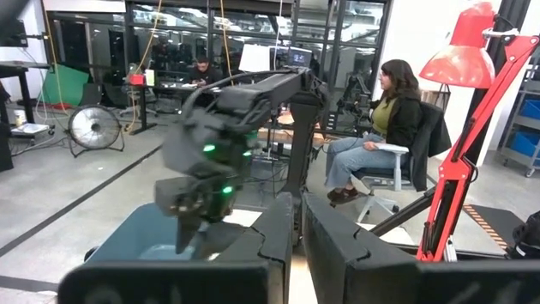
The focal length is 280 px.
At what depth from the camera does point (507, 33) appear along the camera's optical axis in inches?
17.60

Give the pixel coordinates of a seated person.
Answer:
(387, 127)

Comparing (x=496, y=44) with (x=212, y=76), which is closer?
(x=496, y=44)

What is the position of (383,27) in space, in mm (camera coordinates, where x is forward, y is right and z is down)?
(4276, 1758, -1931)

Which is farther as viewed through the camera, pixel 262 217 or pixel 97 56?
pixel 97 56

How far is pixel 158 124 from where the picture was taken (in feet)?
15.646

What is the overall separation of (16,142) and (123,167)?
1462 millimetres

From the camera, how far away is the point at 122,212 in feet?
7.462

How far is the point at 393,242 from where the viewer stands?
0.761 m

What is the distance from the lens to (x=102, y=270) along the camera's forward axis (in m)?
0.035

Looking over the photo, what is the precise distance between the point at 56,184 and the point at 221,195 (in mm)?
2975

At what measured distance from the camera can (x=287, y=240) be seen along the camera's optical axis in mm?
68

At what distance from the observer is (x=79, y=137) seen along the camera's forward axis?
328.6cm

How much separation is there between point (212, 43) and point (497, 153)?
495.8 cm

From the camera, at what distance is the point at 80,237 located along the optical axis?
193.9 centimetres

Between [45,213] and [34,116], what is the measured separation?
2375mm

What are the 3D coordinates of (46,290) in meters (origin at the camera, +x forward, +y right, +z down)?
(1.515, -1.231, 0.763)

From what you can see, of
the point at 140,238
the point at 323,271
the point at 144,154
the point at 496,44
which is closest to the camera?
the point at 323,271
